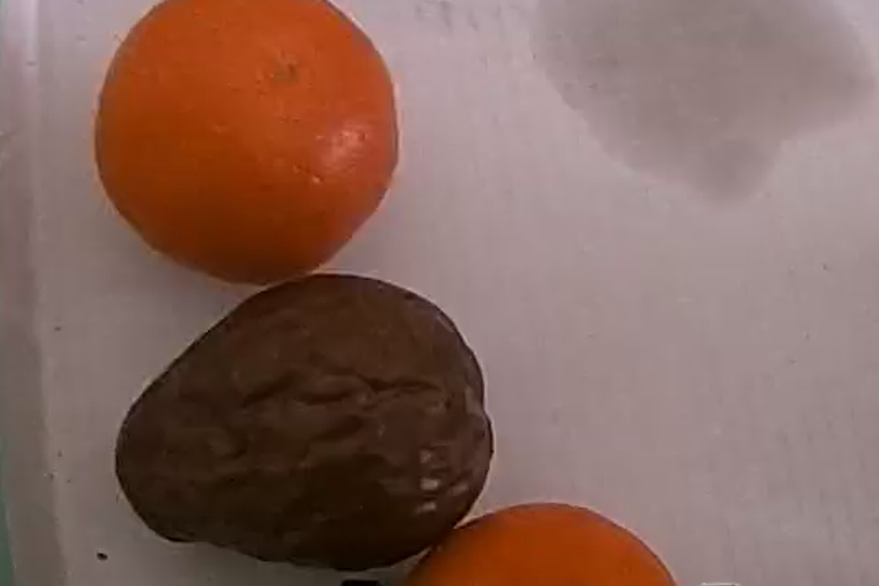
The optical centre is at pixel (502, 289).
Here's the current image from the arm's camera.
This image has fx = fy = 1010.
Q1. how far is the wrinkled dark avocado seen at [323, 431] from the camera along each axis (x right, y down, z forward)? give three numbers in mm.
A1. [-22, 9, 107]

